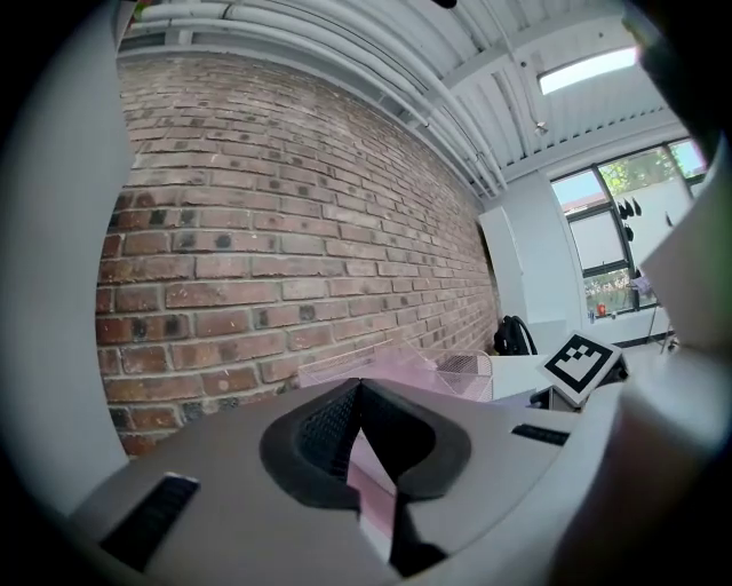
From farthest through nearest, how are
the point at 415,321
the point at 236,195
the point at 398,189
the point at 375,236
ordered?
1. the point at 398,189
2. the point at 415,321
3. the point at 375,236
4. the point at 236,195

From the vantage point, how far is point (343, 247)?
504mm

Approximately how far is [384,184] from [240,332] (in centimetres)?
77.1

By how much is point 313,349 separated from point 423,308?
48.3cm

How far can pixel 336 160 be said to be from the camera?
551mm

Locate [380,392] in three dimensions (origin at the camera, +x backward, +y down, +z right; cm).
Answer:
(-8.1, 5.1, 0.8)

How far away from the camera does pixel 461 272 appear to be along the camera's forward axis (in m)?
1.04

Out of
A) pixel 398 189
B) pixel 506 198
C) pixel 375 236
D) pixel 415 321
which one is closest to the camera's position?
pixel 375 236

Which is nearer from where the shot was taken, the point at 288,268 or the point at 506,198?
the point at 288,268

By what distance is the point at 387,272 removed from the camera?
0.60m

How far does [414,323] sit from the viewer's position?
647 millimetres

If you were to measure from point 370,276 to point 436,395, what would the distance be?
1.591 ft

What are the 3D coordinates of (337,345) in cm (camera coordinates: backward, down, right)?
(-43.9, 13.7, -7.0)

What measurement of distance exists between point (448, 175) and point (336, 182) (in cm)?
151.0

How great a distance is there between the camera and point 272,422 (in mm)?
52

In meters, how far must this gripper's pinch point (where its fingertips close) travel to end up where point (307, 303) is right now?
0.34

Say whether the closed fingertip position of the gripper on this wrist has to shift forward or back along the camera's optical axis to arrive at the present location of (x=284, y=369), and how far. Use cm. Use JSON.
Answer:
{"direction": "forward", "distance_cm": 23.7}

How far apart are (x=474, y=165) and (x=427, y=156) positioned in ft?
2.86

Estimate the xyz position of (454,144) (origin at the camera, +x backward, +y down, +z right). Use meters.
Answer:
(-1.283, -1.462, 0.888)

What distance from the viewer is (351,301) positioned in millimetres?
489

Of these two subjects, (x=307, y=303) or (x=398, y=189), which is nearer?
(x=307, y=303)

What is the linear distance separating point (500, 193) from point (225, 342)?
3.34m

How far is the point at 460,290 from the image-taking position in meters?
0.98

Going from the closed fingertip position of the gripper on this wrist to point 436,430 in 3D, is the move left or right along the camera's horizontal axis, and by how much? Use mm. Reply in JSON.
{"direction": "right", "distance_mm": 17}

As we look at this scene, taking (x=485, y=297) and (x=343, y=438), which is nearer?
(x=343, y=438)

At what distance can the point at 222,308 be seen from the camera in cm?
29.3

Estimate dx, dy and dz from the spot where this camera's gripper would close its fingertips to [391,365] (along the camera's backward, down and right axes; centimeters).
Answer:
(-41.2, 17.9, 7.8)
